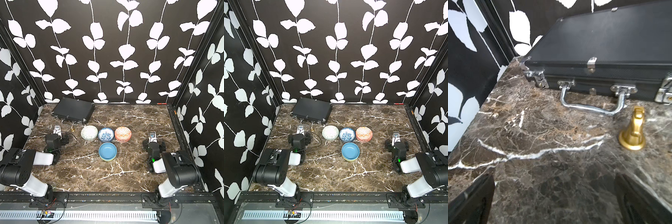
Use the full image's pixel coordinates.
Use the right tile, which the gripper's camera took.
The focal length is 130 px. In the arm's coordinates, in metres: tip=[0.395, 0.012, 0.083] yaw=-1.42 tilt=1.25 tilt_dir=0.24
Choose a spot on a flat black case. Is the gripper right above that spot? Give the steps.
Flat black case: pixel (629, 42)
Going straight down, the gripper lands at: (569, 199)
Offset right in the image ≈ 0.121 m
Offset up in the image ≈ 0.170 m
Image right, in the arm's axes = (cos(yaw), sin(yaw)) = (cos(-1.42), sin(-1.42)) = (0.150, -0.989)
Image up, in the arm's axes = (-sin(yaw), cos(yaw)) = (0.989, 0.150)
Move = offset right · image right + offset up · image up = 0.121 · (0.150, -0.989) + 0.170 · (0.989, 0.150) = (0.186, -0.094) m
New position = tip + move = (0.395, 0.012) + (0.186, -0.094) = (0.581, -0.082) m
Length of the move = √(0.186² + (-0.094)²) = 0.208 m
Lined up (within 0.02 m)? 0.208 ≥ 0.02, so no
